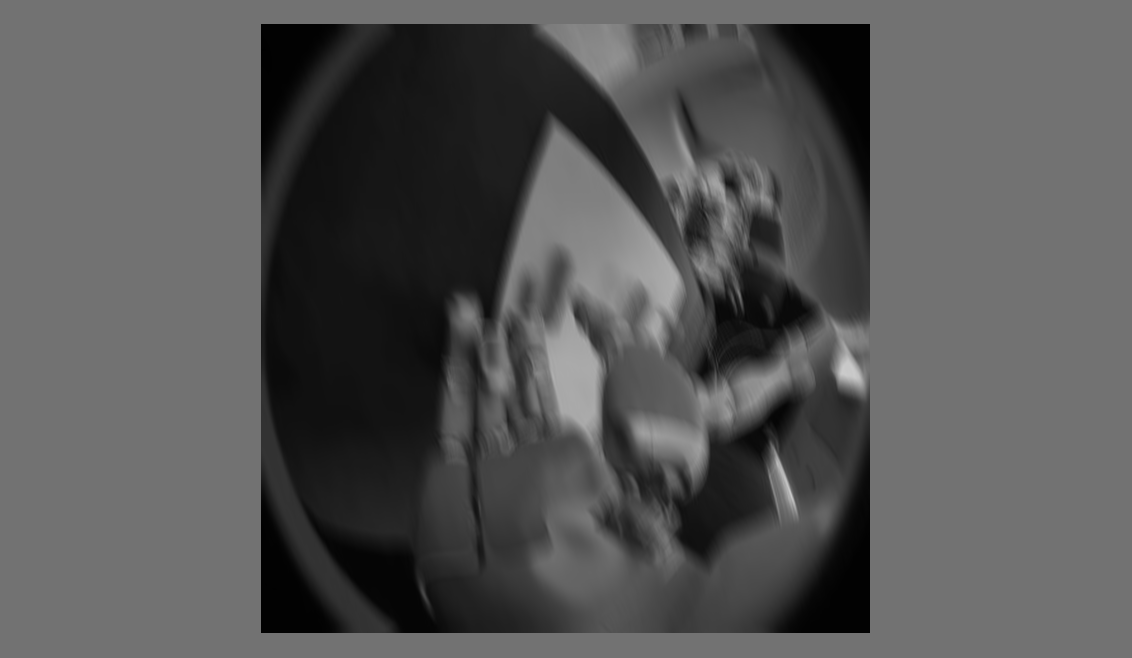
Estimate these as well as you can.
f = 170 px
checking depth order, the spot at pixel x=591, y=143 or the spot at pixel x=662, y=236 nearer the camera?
the spot at pixel x=591, y=143
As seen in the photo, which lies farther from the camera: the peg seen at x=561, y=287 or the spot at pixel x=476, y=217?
the peg seen at x=561, y=287
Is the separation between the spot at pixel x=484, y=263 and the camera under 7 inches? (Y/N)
Y
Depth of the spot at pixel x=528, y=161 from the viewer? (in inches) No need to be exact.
4 inches
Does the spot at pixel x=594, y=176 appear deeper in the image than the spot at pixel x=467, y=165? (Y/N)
Y
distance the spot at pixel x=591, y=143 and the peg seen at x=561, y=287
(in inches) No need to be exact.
4 inches
